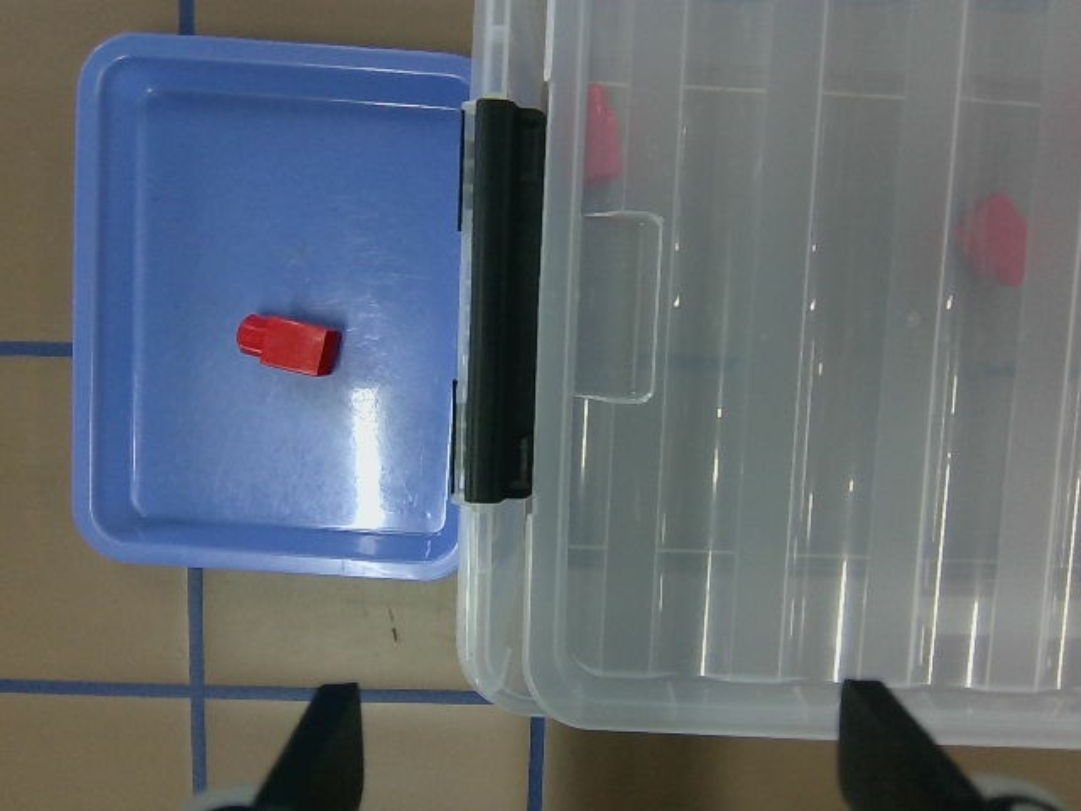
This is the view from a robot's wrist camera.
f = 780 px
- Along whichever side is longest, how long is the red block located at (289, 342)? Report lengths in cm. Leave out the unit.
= 6.3
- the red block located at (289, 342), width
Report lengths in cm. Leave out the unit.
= 3.2
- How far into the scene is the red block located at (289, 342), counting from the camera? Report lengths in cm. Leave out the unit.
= 49.4
